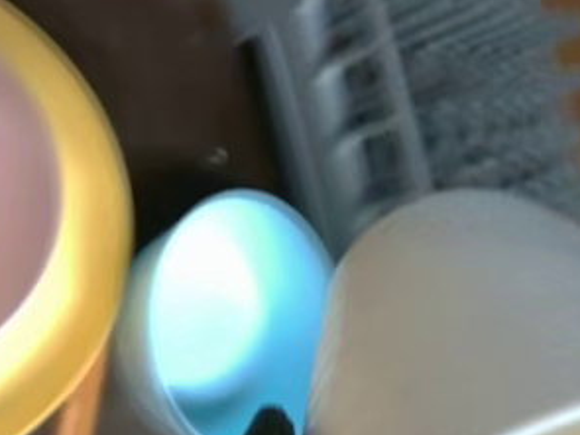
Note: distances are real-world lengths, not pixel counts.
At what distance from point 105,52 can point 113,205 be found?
0.281 ft

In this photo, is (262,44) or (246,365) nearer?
(246,365)

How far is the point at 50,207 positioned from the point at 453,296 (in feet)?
0.627

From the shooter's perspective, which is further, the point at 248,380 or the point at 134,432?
the point at 248,380

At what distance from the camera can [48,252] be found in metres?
0.232

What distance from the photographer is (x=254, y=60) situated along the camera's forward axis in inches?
14.58

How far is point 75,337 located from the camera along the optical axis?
258 mm

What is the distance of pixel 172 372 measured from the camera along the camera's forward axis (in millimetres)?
303

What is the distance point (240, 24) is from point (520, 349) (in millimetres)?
328

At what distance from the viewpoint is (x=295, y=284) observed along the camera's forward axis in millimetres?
334

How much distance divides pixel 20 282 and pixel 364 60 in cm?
19.8

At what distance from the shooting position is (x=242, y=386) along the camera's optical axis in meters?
0.322

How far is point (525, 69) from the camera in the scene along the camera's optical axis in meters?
0.605

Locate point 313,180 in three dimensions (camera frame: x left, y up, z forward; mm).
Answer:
(-13, 21, 356)

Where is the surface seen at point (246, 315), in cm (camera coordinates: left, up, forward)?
(2.3, -5.2, 33.9)

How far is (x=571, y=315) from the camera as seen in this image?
0.241 feet

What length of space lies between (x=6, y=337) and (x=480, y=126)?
439mm

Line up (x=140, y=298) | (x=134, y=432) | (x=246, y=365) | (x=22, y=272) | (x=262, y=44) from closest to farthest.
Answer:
(x=22, y=272), (x=140, y=298), (x=134, y=432), (x=246, y=365), (x=262, y=44)

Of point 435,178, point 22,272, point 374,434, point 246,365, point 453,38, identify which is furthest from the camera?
point 453,38

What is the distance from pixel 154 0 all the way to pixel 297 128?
0.103 m

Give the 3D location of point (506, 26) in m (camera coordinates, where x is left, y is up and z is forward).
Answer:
(-0.197, 0.174, 0.578)

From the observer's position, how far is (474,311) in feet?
0.267

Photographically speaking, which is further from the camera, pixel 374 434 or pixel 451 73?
pixel 451 73
